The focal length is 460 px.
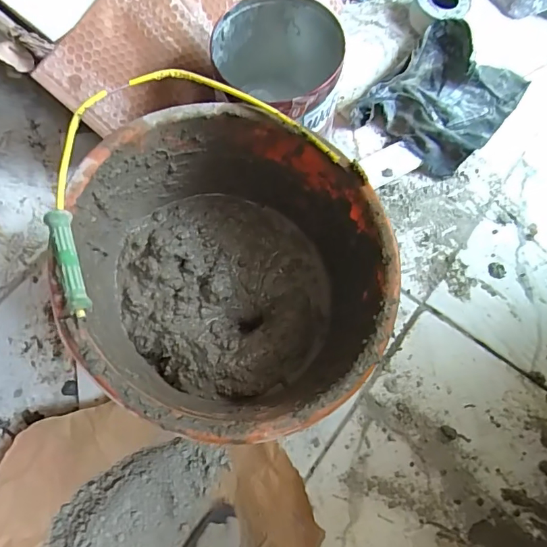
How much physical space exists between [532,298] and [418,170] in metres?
0.222

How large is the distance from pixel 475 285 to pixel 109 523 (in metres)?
0.497

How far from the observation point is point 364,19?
73.1 cm

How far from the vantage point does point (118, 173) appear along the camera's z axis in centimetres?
41.3

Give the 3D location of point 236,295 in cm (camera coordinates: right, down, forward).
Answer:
(-3.8, 2.3, 47.6)

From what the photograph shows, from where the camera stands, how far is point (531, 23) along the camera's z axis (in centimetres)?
74.3

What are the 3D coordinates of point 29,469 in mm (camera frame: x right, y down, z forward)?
(-245, 197, 459)

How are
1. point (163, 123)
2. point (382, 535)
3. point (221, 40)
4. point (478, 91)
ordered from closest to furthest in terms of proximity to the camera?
point (163, 123) < point (382, 535) < point (221, 40) < point (478, 91)

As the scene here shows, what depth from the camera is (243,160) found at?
0.455 m

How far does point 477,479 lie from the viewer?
50.4 cm

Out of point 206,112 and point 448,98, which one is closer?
point 206,112

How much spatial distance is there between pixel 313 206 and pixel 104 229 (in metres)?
0.199

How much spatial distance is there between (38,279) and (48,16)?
0.363m

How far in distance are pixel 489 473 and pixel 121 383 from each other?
0.418 metres

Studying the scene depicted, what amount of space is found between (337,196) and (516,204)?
34.4 cm

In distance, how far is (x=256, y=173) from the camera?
0.468 meters

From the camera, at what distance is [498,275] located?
0.596 m

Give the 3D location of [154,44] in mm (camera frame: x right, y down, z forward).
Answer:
(-142, -274, 553)

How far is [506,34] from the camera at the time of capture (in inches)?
29.88

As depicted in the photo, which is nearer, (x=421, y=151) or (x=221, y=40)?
(x=221, y=40)

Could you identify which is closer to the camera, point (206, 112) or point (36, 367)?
point (206, 112)

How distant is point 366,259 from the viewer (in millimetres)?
414

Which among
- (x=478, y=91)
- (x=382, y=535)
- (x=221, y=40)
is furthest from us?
(x=478, y=91)
